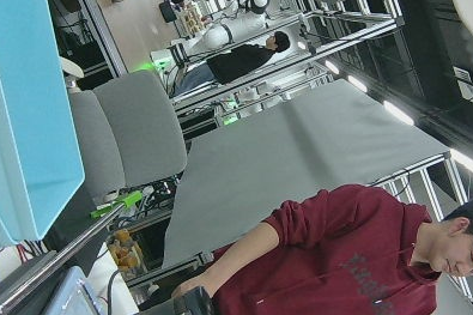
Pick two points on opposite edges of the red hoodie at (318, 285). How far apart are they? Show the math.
Physical size: about 57.6 cm
Edge pixels: (221, 314), (410, 258)
Apparent size = sqrt((410 - 221)^2 + (314 - 258)^2) = 197 px
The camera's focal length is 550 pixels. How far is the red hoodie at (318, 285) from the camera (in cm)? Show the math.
Depth = focal length * physical size / apparent size = 550 * 57.6 / 197 = 160.8 cm
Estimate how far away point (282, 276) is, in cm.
160.8
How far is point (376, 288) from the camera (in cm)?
159.7
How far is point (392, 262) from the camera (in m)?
1.624
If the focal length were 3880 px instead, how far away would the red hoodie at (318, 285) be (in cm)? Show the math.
Depth = focal length * physical size / apparent size = 3880 * 57.6 / 197 = 1134.5 cm
